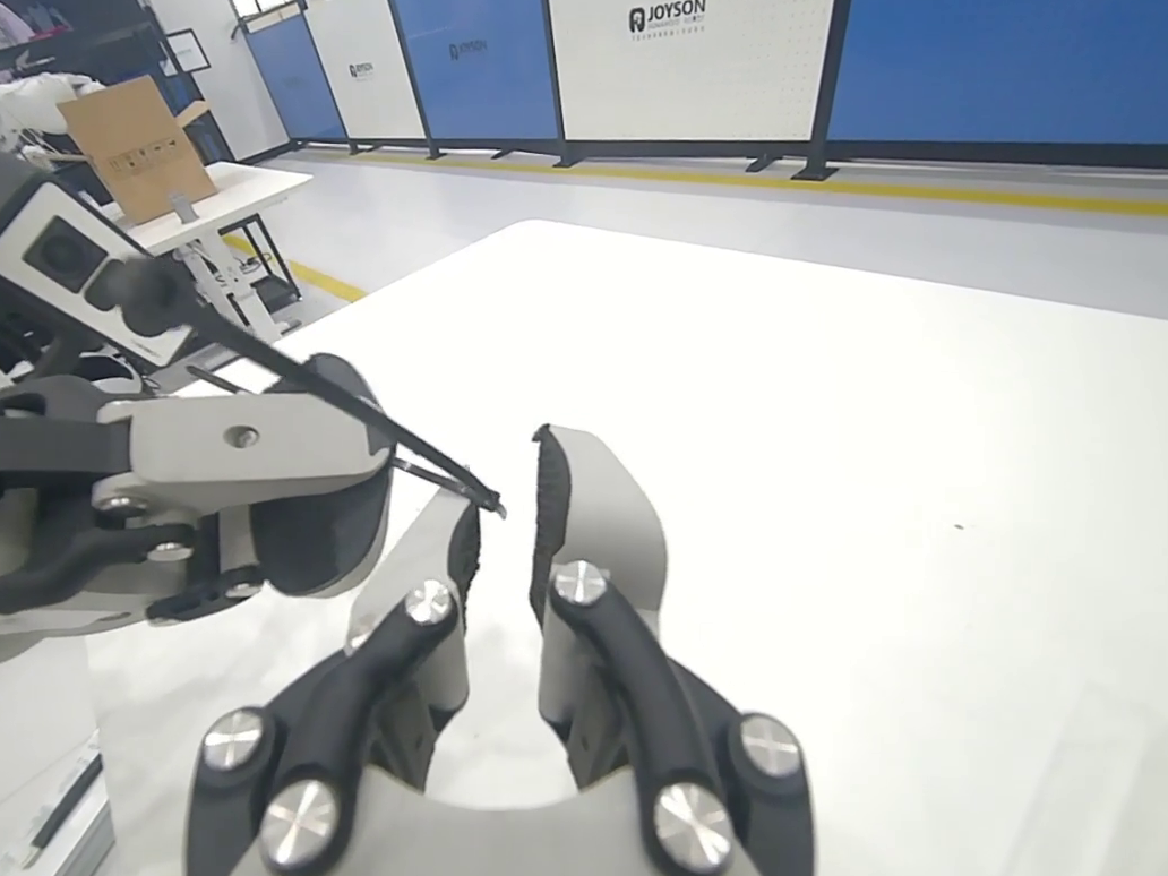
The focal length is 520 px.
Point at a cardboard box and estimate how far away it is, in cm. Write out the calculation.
Location: (136, 152)
Edge pixels: (96, 171), (180, 124)
Size in pixels = sqrt((180 - 96)**2 + (171 - 124)**2) = 96 px
Real size ~ 23.0 cm
Depth = focal length * real size / size in pixels = 520 * 23.0 / 96 = 124.6 cm
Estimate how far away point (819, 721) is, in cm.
19.4
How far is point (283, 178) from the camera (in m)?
1.401
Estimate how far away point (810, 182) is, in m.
2.018
